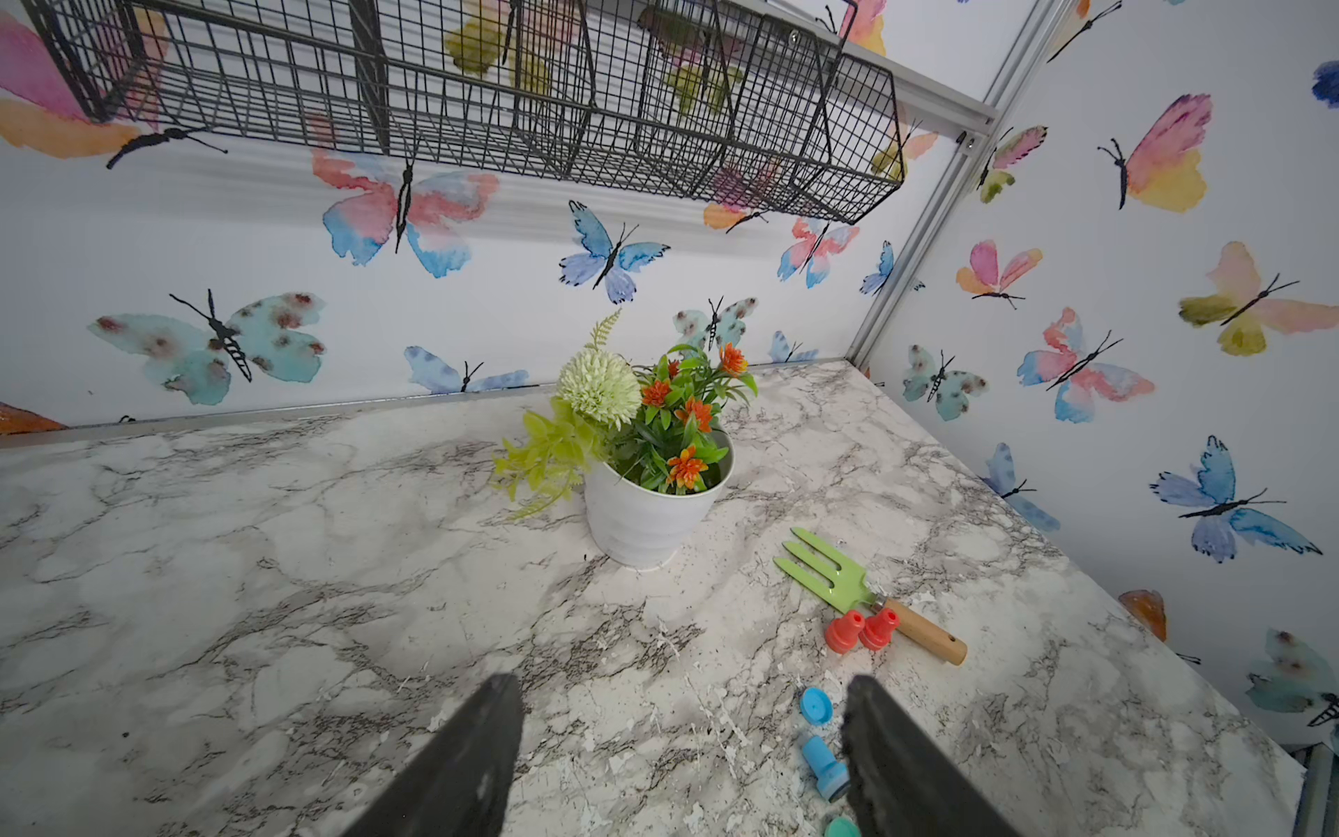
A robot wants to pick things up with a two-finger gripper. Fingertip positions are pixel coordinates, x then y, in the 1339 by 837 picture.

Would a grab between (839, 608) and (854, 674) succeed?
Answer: Yes

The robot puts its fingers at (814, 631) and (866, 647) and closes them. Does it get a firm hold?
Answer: Yes

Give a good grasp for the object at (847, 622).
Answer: [[821, 617], [860, 661]]

